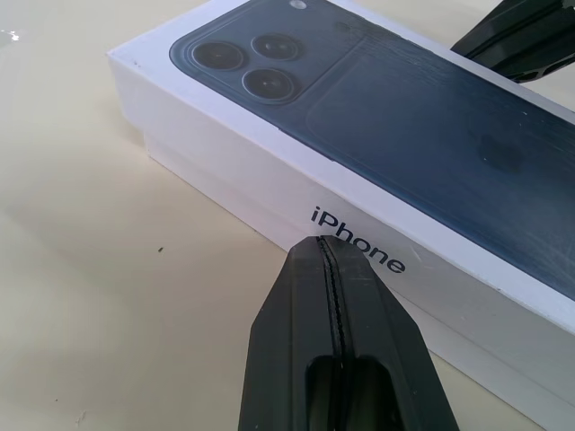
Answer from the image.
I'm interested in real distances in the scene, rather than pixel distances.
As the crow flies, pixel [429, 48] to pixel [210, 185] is 0.096 metres.
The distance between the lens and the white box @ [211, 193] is 0.126 metres.
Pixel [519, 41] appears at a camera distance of 0.128 metres.
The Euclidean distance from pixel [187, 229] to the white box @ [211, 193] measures 0.015 metres.
